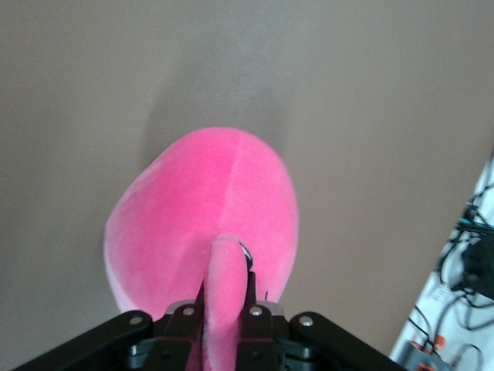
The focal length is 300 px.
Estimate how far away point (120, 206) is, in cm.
22.2
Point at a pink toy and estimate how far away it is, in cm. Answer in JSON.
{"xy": [217, 191], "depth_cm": 19.8}
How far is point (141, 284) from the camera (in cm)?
17.6
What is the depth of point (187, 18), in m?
0.32
